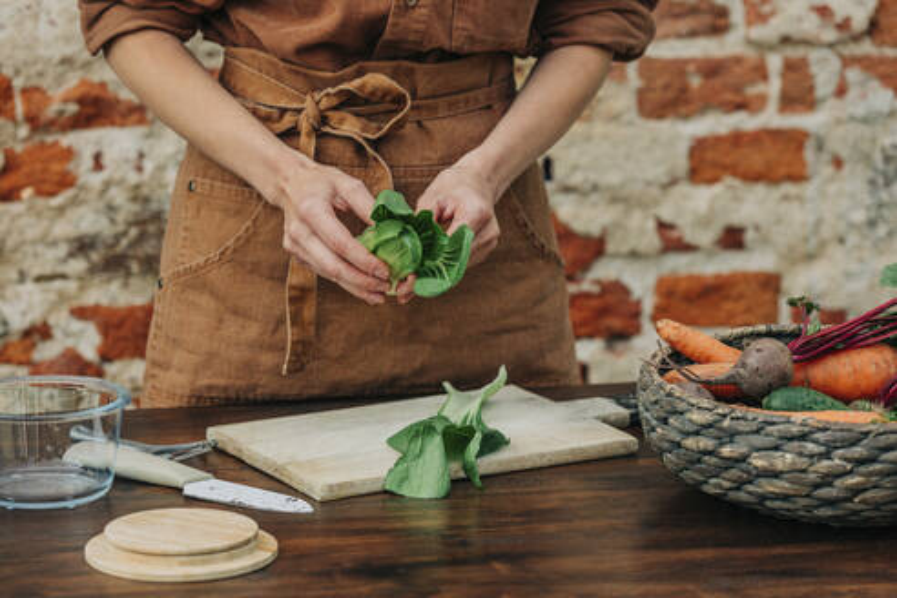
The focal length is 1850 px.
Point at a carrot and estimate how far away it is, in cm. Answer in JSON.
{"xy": [824, 414], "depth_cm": 136.5}
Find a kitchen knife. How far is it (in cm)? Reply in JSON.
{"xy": [181, 478], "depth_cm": 144.3}
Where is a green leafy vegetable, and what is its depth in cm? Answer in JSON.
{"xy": [445, 443], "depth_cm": 146.9}
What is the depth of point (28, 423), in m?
1.418
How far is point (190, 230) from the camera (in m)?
1.889
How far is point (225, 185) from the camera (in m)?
1.872
